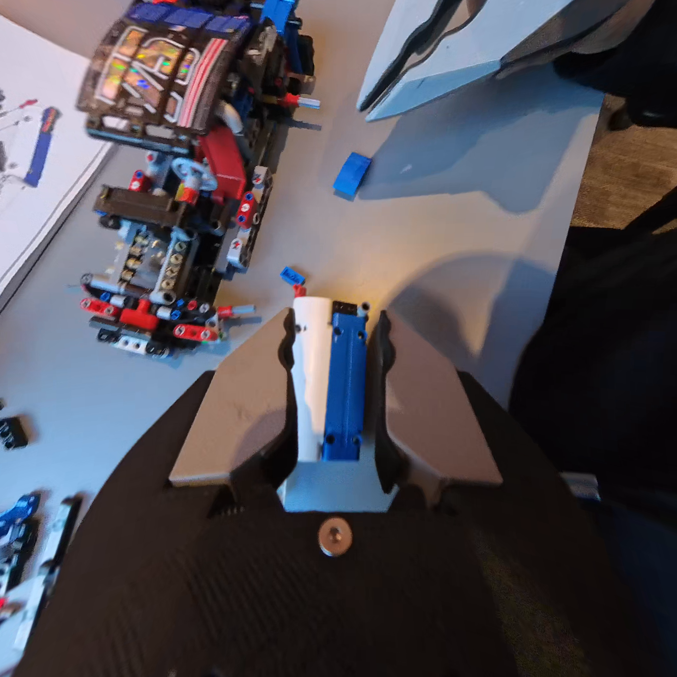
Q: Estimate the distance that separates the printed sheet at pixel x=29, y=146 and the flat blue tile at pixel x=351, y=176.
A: 10.1 inches.
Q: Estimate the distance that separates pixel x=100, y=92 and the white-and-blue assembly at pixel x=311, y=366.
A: 7.1 inches.
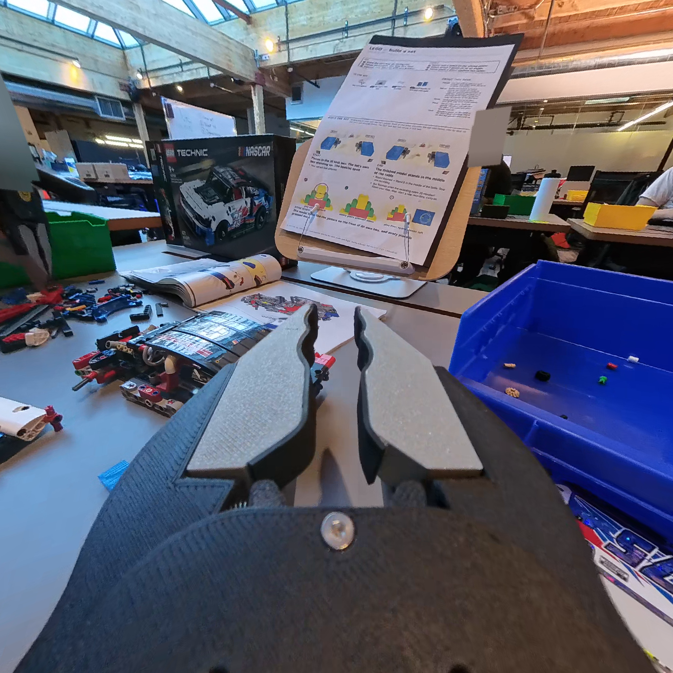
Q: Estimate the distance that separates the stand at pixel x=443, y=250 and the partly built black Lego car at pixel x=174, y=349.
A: 16.0 inches.
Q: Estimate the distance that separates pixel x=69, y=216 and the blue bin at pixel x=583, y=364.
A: 40.1 inches.
